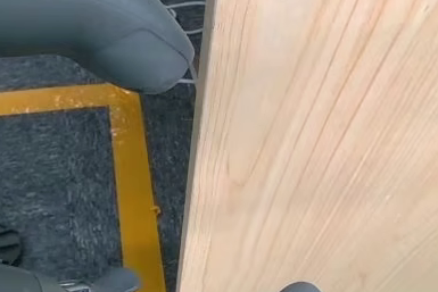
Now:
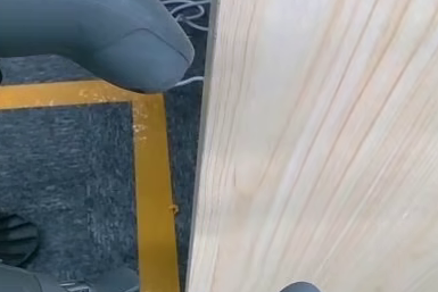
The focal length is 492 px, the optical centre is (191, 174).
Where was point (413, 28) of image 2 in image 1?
[395, 14]
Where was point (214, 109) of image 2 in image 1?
[210, 98]
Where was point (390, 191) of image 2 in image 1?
[374, 174]
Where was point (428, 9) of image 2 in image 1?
out of view
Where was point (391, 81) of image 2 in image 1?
[375, 65]
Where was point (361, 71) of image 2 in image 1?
[347, 56]
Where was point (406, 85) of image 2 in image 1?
[389, 69]
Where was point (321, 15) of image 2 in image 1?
[311, 2]
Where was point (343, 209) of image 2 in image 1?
[329, 194]
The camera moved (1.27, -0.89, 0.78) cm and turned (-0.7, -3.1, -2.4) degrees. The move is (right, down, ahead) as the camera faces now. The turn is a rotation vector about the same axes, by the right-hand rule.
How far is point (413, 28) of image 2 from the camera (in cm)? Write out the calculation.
Same point in image 1: (395, 14)
Lens distortion: small
Corrected for the turn = (395, 14) rotated by (0.7, 3.1, 2.4) degrees = (435, 13)
Disparity in x = 435 - 413 = 22 px
Pixels from centre = 435 - 191 = 244 px
Depth = (focal length × move right - pixels from centre × move ahead) / disparity = (492 × 1.27 - 244 × 0.78) / 22 = (624.84 - 190.32) / 22 = 434.52 / 22 = 19.8 cm
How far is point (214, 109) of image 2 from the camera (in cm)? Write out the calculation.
Same point in image 1: (210, 98)
Lens distortion: small
Corrected for the turn = (210, 98) rotated by (0.7, 3.1, 2.4) degrees = (240, 93)
Disparity in x = 240 - 214 = 26 px
Pixels from centre = 240 - 191 = 49 px
Depth = (focal length × move right - pixels from centre × move ahead) / disparity = (492 × 1.27 - 49 × 0.78) / 26 = (624.84 - 38.22) / 26 = 586.62 / 26 = 22.6 cm
